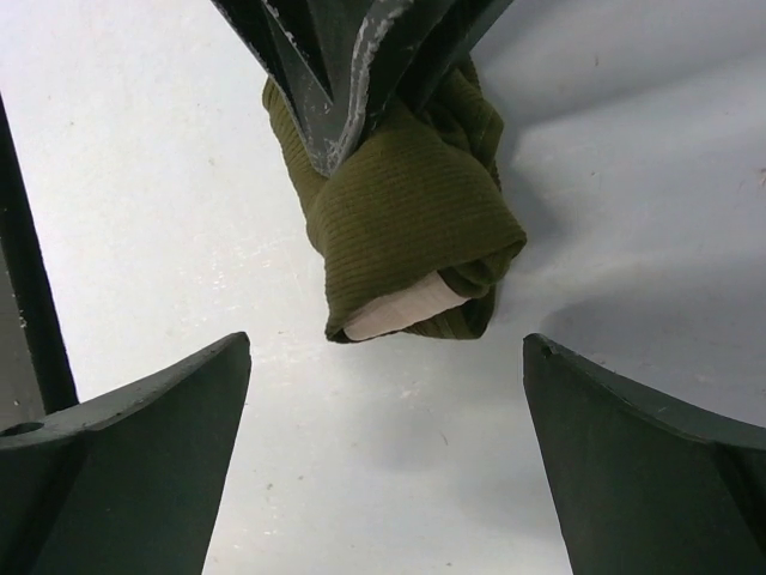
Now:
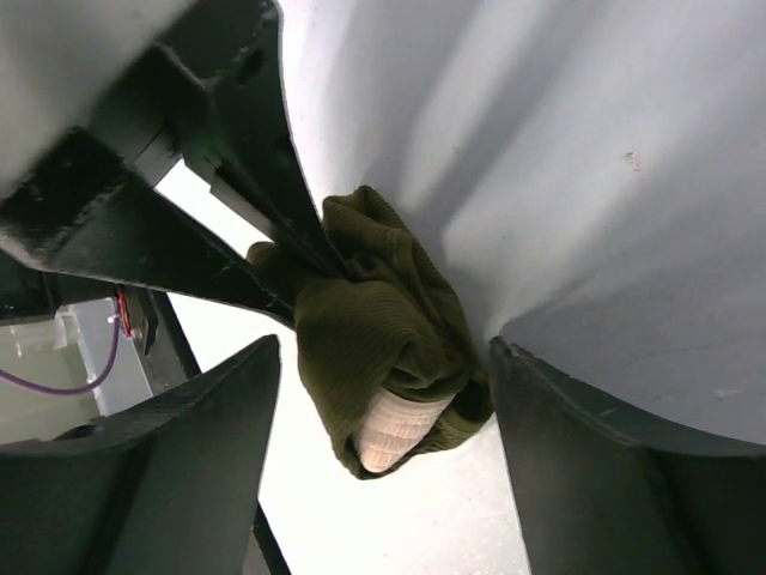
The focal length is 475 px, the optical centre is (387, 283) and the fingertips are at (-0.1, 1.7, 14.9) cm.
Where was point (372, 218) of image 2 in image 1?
[462, 73]
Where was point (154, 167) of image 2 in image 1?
out of view
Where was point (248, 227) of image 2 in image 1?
out of view
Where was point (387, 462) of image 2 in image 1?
[369, 334]
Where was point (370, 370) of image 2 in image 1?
[465, 249]
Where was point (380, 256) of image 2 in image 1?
[460, 122]
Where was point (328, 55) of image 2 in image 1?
out of view
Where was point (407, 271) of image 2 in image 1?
[485, 155]
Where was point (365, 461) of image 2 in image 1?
[352, 326]
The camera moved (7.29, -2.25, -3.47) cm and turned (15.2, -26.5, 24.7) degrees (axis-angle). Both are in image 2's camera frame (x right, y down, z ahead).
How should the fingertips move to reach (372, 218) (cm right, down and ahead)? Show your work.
In image 1: (462, 73)
Lens distortion: small
Without the rotation = (462, 73) rotated by (-15.2, 26.5, -24.7) degrees = (616, 129)
Parallax in x = 616 - 372 = 244 px
Pixels from centre = 616 - 387 = 229 px
Depth = (focal length · move right - pixels from centre · move ahead) / parallax = (475 · 7.29 - 229 · (-3.47)) / 244 = (3462.75 - (-794.63)) / 244 = 4257.38 / 244 = 17.4 cm
Right of the camera = (x - centre x) · depth / focal length = (372 - 387) · 17.4 / 475 = -0.5 cm
Down from the camera = (y - centre y) · depth / focal length = (218 - 283) · 17.4 / 475 = -2.4 cm
From the fingertips = (right, down, depth) - fingertips = (-0.5, -2.4, 17.4) - (-0.1, 1.7, 14.9) = (-0.4, -4.1, 2.5) cm
Between the fingers? no
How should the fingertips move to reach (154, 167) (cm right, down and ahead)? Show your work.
In image 1: out of view, so can't triangulate
Depth by eye ≈ 13.6 cm
Right of the camera = (x - centre x) · depth / focal length = (154 - 387) · 13.6 / 475 = -6.7 cm
Down from the camera = (y - centre y) · depth / focal length = (167 - 283) · 13.6 / 475 = -3.3 cm
From the fingertips = (right, down, depth) - fingertips = (-6.7, -3.3, 13.6) - (-0.1, 1.7, 14.9) = (-6.6, -5.0, -1.3) cm
Between the fingers? no
